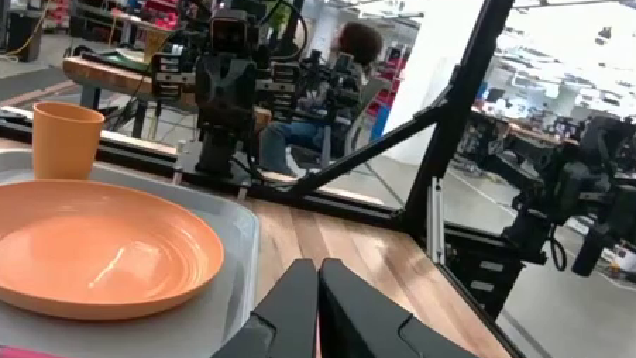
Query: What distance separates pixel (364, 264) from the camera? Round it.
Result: 25 inches
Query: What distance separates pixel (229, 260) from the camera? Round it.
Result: 20 inches
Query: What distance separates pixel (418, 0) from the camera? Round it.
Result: 194 inches
